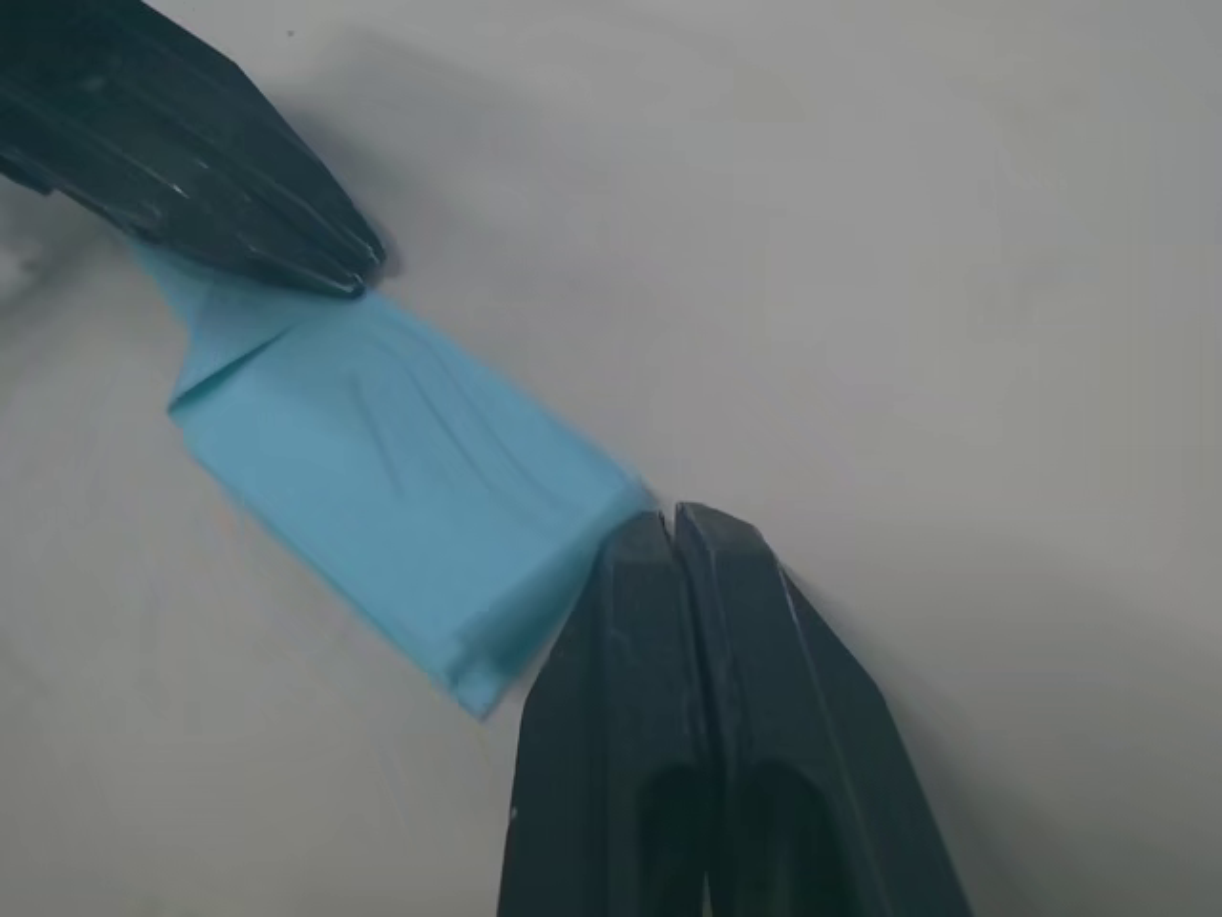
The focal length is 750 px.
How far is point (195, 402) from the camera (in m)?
0.125
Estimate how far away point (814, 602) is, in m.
0.096
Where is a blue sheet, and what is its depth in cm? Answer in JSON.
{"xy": [443, 501], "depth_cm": 10.4}
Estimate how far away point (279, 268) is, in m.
0.124
